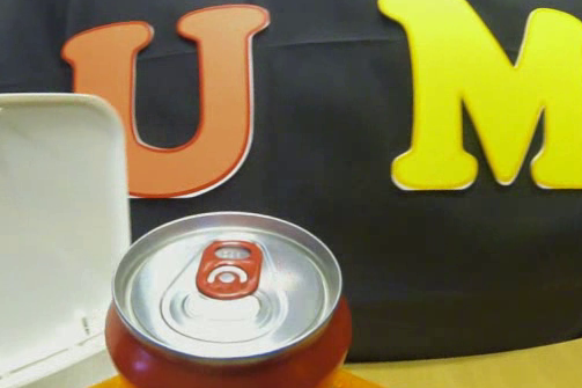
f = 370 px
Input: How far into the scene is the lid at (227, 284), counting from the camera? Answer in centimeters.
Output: 9.4 cm.
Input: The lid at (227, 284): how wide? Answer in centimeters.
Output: 5.9 cm.
